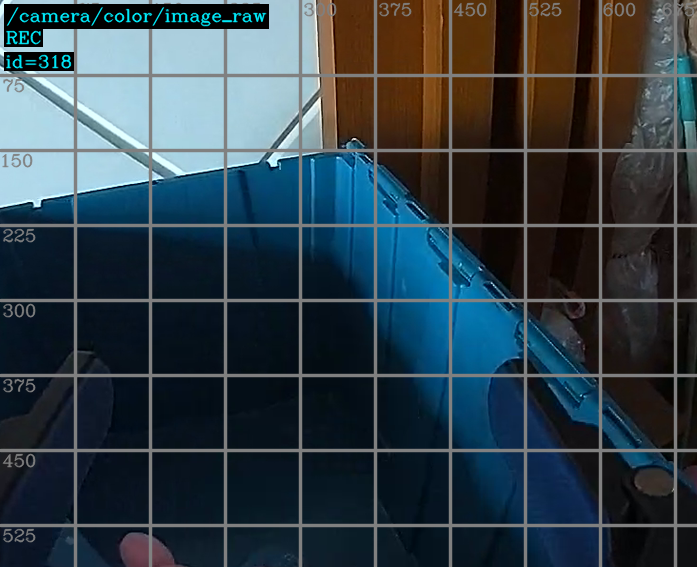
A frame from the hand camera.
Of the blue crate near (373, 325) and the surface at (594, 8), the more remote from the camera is the surface at (594, 8).
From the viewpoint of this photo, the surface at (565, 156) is 0.80 metres away.
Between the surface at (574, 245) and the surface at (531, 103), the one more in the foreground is the surface at (531, 103).
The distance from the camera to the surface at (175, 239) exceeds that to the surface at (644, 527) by 0.47 metres.
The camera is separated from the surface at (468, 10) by 0.63 metres.
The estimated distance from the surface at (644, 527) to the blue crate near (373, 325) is 0.46 metres.
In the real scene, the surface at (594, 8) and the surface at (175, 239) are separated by 0.65 metres, point to point.
